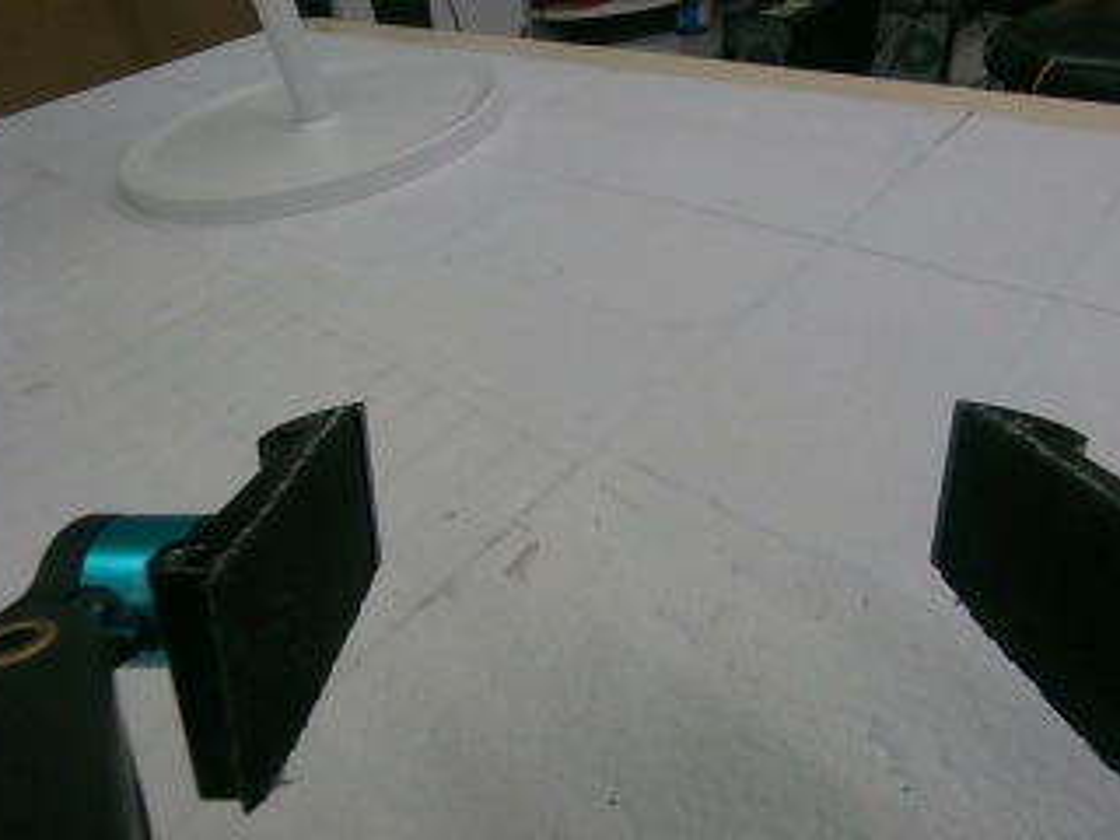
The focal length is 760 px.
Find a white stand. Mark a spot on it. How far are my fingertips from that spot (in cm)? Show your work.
Where the fingertips would meet: pixel (636, 463), depth ≈ 11.2 cm
White stand: pixel (264, 155), depth ≈ 38.2 cm
Forward = object depth − fingertip depth = 38.2 − 11.2 = 27.0 cm
Right of the fingertips ≈ -16.6 cm
Down from the fingertips ≈ -13.9 cm
Total distance = √(forward² + right² + down²) = √(27.0² + (-16.6)² + (-13.9)²) = 34.6 cm
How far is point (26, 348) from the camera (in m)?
0.28
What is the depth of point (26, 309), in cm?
31.0
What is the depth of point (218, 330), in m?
0.28
